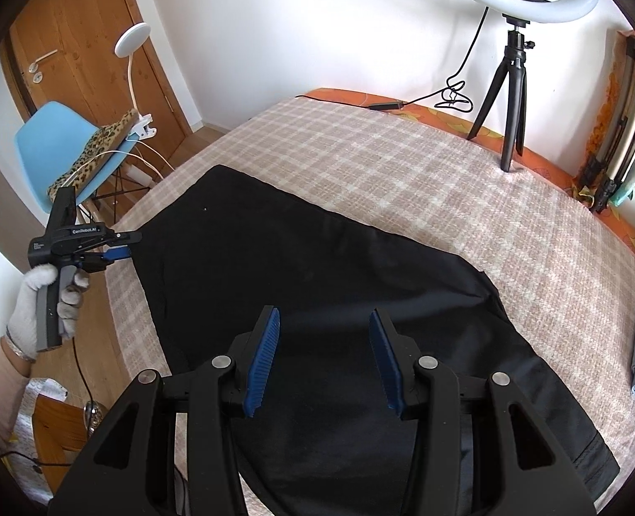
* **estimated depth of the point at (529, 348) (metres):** 0.15
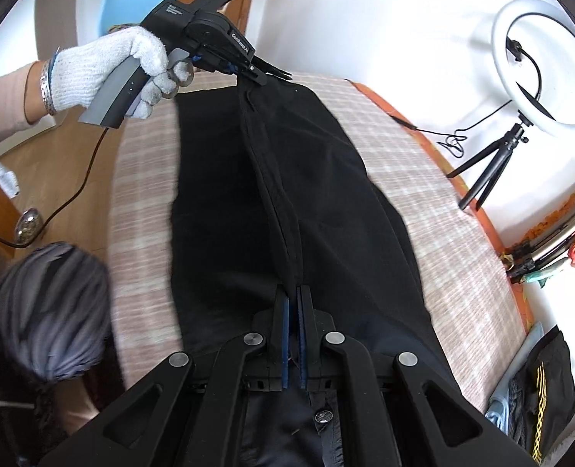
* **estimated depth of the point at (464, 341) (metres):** 0.22
